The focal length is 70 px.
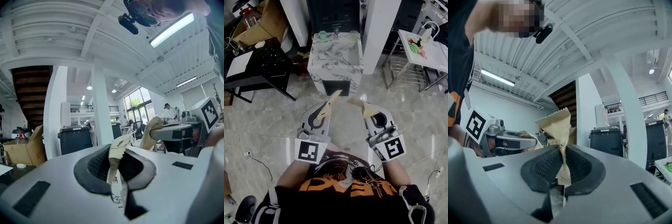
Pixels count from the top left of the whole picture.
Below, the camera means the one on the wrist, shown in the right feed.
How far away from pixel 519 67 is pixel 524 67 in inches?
7.54

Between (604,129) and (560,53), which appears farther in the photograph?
(560,53)

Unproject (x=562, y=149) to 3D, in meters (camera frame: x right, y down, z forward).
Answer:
(0.002, 0.051, 0.085)

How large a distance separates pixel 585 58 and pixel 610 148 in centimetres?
190.2

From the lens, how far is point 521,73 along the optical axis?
1.610 m

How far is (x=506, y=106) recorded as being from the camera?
2749 millimetres

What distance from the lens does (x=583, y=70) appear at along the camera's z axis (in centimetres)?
138.4

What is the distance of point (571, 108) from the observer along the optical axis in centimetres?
277.7

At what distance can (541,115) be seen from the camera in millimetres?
3918

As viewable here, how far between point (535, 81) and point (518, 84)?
881mm

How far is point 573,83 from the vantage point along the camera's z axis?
2004 mm

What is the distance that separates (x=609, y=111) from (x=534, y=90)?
6.014 m

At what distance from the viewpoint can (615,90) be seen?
15.403 ft

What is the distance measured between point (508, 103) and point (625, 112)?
3.936 metres

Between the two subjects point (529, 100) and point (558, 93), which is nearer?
point (558, 93)

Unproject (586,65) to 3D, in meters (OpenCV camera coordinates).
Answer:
(0.576, -1.046, 1.248)

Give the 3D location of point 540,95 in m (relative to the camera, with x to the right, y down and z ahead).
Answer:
(-0.789, -0.655, 2.649)

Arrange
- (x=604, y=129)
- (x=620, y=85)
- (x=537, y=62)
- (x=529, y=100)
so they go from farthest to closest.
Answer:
1. (x=529, y=100)
2. (x=537, y=62)
3. (x=604, y=129)
4. (x=620, y=85)

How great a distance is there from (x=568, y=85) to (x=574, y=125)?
1.779 meters

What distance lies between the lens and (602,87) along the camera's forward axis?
16.705 ft

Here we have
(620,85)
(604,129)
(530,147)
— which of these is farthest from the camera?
(604,129)

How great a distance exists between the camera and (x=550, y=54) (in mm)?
1293
